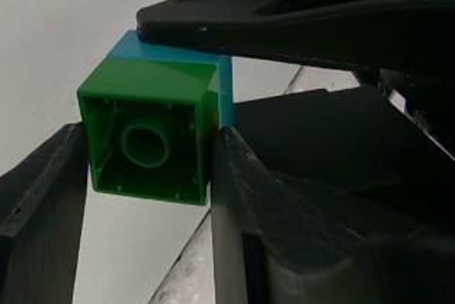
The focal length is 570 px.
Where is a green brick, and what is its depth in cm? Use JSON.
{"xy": [147, 117], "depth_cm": 14.2}
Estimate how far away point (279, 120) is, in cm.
17.7
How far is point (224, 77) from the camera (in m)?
0.154
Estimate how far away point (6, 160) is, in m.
0.308
